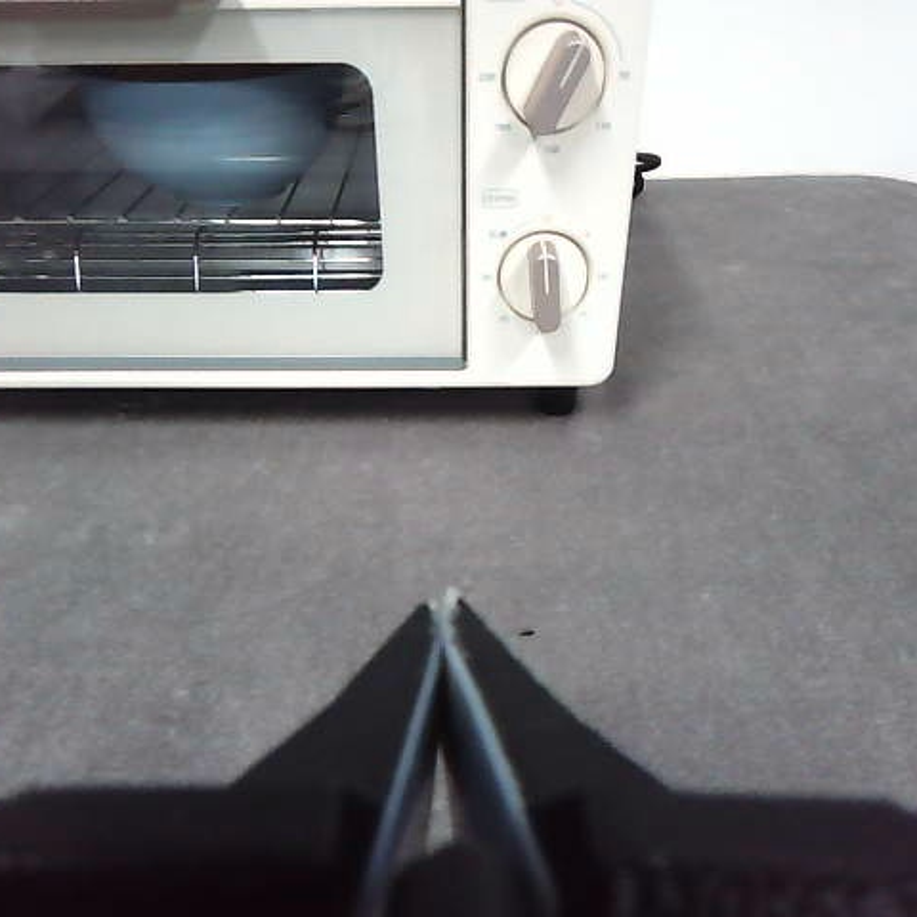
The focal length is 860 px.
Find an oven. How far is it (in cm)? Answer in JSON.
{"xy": [245, 214], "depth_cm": 34.0}
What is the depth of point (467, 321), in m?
0.36
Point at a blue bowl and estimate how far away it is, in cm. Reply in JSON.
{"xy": [211, 138], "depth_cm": 32.3}
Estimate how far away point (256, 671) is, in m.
0.28
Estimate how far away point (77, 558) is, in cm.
32.0
